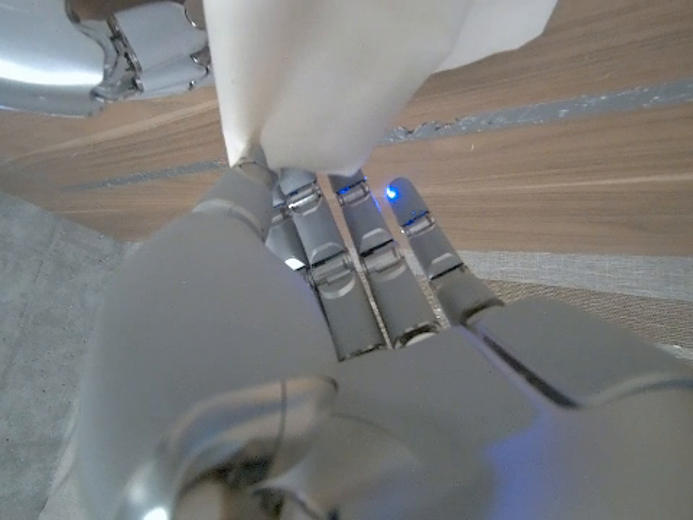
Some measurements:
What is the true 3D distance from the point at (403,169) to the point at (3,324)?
990 millimeters
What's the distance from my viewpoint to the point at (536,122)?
261 millimeters
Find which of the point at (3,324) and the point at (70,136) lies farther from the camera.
the point at (3,324)
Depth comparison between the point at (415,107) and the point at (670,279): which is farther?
the point at (670,279)
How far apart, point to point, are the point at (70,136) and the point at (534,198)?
542 millimeters
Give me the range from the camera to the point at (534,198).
356 millimeters
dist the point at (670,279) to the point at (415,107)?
386 millimeters
